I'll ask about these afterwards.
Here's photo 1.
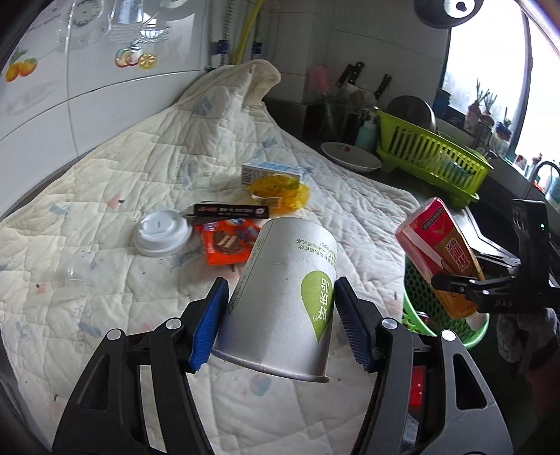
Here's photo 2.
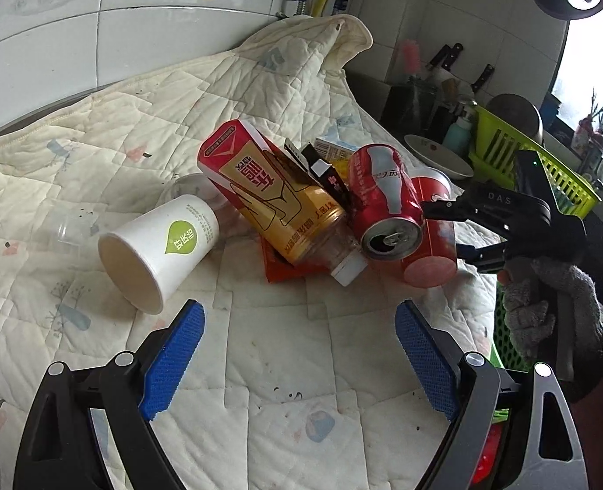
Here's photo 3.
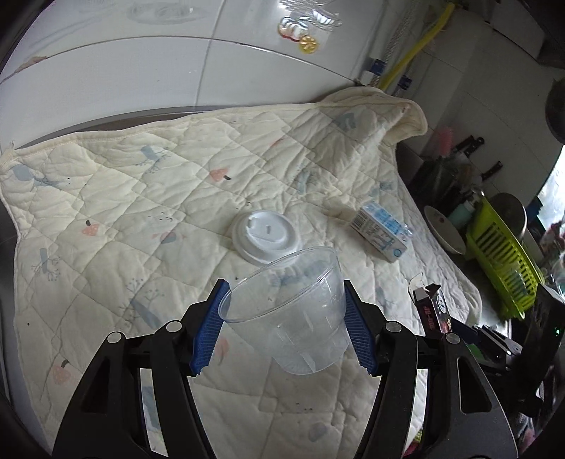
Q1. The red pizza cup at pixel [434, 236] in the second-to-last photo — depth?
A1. ~231 millimetres

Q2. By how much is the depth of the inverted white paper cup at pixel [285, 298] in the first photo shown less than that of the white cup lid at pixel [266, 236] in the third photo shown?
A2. 181 millimetres

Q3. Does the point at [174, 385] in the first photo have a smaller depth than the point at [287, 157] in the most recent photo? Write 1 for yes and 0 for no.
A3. 1

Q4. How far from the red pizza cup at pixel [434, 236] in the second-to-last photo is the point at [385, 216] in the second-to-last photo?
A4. ~67 millimetres

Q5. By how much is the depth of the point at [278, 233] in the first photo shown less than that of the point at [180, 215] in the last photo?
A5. 147 millimetres

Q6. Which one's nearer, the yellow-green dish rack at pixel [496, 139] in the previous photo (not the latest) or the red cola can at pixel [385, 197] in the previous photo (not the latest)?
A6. the red cola can

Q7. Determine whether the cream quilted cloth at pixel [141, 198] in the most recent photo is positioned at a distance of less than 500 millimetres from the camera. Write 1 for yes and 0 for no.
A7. 1

